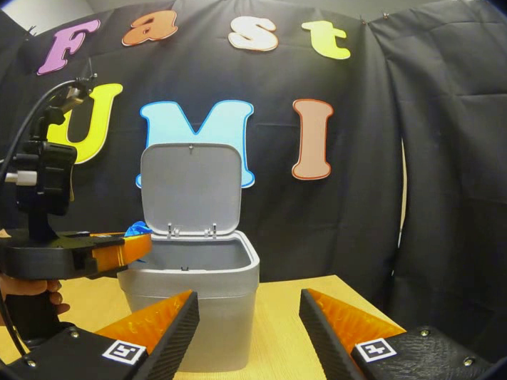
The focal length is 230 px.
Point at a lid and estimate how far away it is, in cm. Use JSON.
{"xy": [190, 170], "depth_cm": 40.7}
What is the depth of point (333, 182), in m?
0.733
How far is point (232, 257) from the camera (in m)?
0.453
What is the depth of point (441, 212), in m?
0.541
